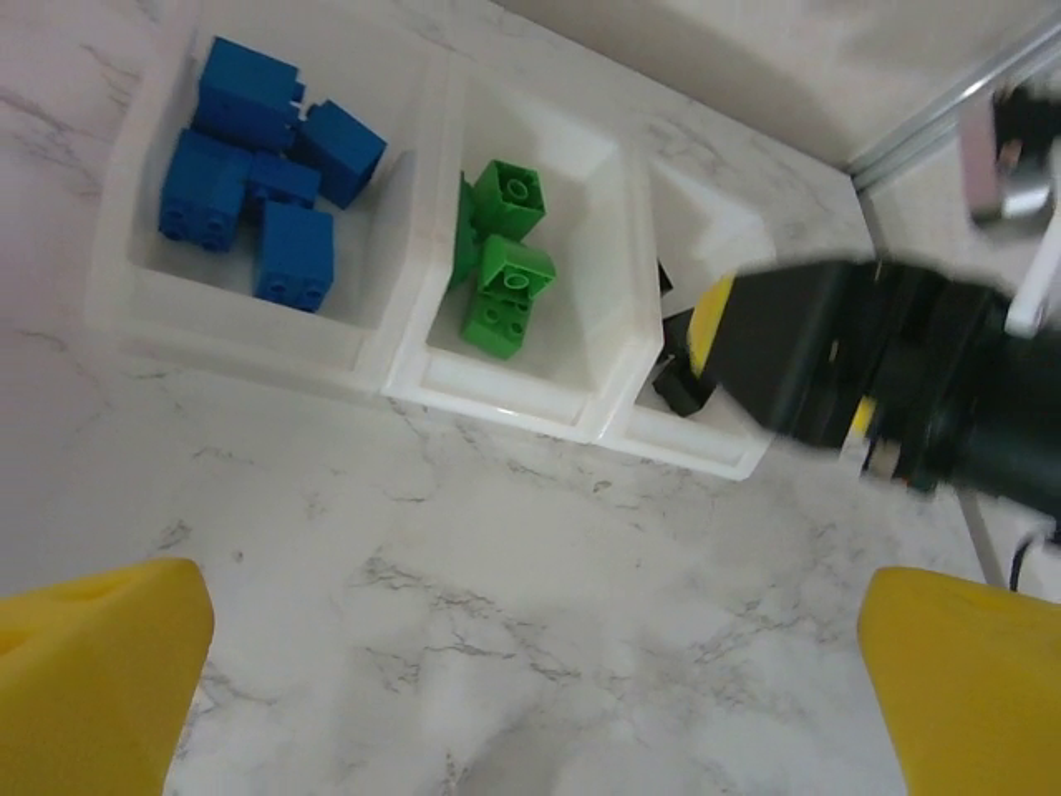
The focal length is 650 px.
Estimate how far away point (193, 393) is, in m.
0.287
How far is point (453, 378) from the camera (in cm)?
31.3
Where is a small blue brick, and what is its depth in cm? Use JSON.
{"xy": [204, 186], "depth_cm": 29.0}
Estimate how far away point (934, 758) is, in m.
0.079
